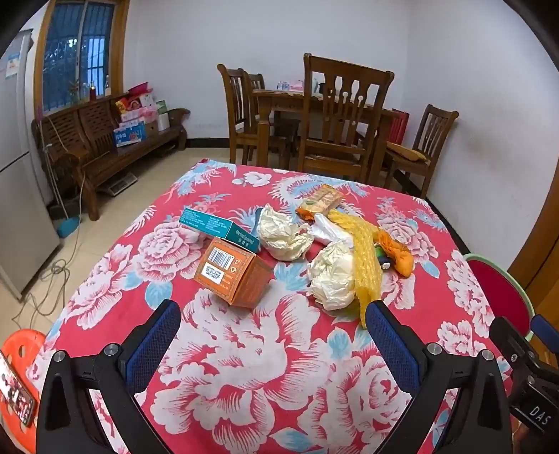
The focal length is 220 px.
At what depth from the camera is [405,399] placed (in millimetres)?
124

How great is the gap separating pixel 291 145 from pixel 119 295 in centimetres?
145.3

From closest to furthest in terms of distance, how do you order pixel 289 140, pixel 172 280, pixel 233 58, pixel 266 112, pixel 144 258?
pixel 172 280 < pixel 144 258 < pixel 266 112 < pixel 289 140 < pixel 233 58

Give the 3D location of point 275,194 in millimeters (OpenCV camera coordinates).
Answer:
(-8, -59, 399)

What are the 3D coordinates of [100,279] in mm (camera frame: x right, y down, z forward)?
(-221, 62, 199)

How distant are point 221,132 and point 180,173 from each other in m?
0.901

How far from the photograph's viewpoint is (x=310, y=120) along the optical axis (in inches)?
40.26

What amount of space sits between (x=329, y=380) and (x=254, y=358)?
2.63 inches

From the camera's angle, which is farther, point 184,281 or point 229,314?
point 184,281

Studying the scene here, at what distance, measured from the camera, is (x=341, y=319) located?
0.198 m

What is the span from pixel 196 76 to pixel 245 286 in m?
2.746

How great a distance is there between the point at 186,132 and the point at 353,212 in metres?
2.715

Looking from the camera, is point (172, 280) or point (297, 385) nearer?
point (297, 385)

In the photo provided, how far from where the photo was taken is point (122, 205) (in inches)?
54.75

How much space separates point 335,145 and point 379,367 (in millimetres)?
1046

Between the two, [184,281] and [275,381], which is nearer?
[275,381]

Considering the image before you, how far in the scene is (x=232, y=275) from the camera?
0.165 meters

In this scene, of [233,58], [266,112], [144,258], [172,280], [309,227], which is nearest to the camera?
[172,280]

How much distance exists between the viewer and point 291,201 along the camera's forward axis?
0.384 meters

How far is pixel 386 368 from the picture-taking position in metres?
0.153

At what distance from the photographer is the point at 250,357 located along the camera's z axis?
6.32 inches

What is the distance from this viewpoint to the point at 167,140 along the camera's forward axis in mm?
2114

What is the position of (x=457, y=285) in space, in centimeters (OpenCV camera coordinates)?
(26.7, 8.3, 24.1)
